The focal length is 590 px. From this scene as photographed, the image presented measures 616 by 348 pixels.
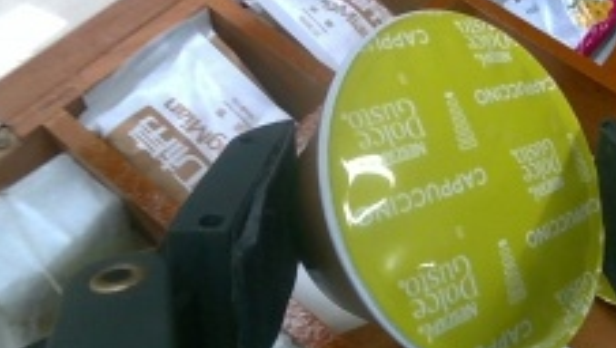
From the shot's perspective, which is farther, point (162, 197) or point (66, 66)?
point (66, 66)

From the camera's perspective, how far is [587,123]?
20.5 cm

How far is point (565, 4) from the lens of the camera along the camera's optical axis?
0.219 meters

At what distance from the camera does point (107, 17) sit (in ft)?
0.670

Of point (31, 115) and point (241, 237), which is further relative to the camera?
point (31, 115)

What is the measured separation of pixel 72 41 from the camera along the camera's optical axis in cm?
19.9

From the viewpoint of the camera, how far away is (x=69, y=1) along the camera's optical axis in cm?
26.7

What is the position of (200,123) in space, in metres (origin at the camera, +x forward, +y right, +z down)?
(0.197, -0.034, -0.017)

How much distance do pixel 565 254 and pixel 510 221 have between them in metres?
0.011

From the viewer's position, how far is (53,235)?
171 mm

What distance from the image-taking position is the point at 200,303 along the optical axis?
74 mm

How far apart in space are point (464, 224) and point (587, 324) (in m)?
0.143

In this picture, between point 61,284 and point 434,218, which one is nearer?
point 434,218

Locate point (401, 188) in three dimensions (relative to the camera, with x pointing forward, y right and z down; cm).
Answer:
(8.7, 1.4, 0.2)

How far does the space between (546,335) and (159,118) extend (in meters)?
0.140

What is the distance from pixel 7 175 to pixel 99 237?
0.105 feet

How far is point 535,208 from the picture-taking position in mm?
92
